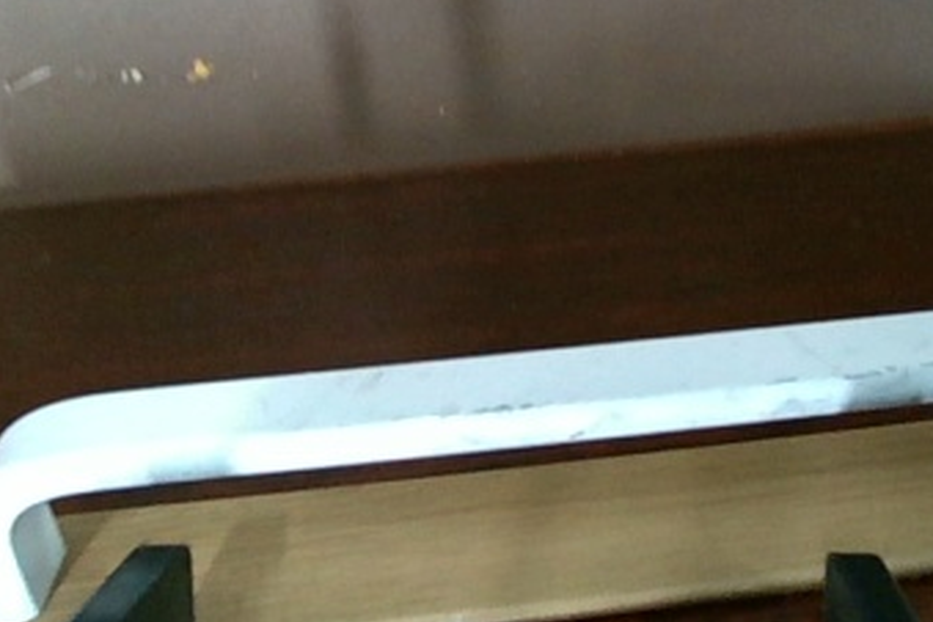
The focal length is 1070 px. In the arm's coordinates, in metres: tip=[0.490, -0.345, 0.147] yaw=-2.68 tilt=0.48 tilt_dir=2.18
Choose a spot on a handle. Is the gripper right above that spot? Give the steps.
Handle: at (760, 375)
Spot straight below the gripper: (508, 577)
Gap right in the picture ≈ 0.040 m
Gap up in the picture ≈ 0.027 m
Picture right, in the arm's axes = (cos(yaw), sin(yaw)) = (cos(-2.68), sin(-2.68)) = (-0.895, -0.445)
Picture up, in the arm's axes = (-sin(yaw), cos(yaw)) = (0.445, -0.895)
Move = gap right · picture right + gap up · picture up = 0.040 · (-0.895, -0.445) + 0.027 · (0.445, -0.895) = (-0.024, -0.042) m
Target = tip + move = (0.490, -0.345) + (-0.024, -0.042) = (0.466, -0.387) m
Length of the move = √((-0.024)² + (-0.042)²) = 0.048 m
Lined up (within 0.02 m)? 0.048 ≥ 0.02, so no
